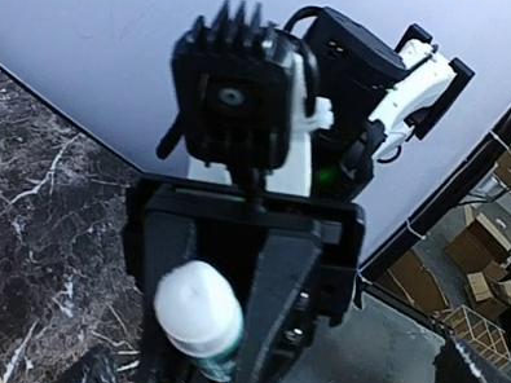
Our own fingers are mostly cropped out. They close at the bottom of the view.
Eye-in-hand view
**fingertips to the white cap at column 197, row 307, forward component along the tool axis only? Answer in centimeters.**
1.7cm.

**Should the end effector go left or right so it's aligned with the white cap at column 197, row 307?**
Left.

